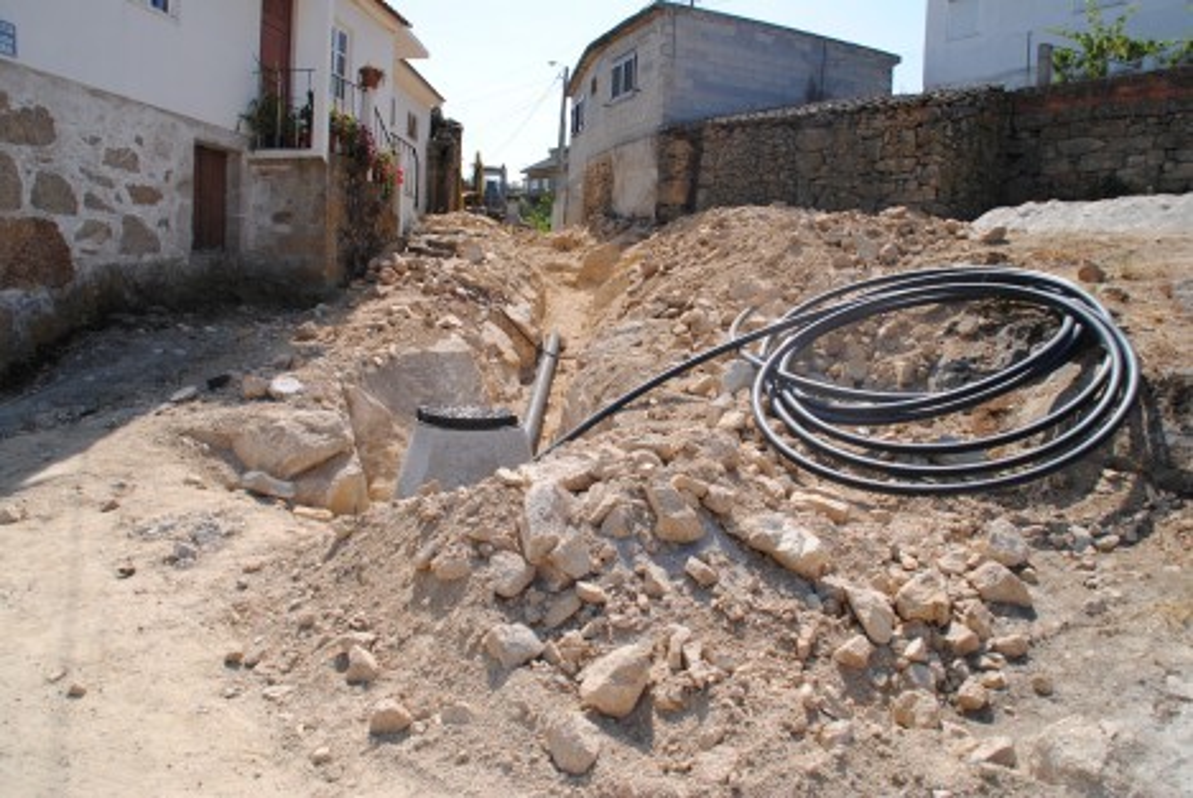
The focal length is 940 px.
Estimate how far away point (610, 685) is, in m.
2.94
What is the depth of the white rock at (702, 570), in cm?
340.9
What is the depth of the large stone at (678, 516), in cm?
359.4
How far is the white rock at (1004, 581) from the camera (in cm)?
350.8
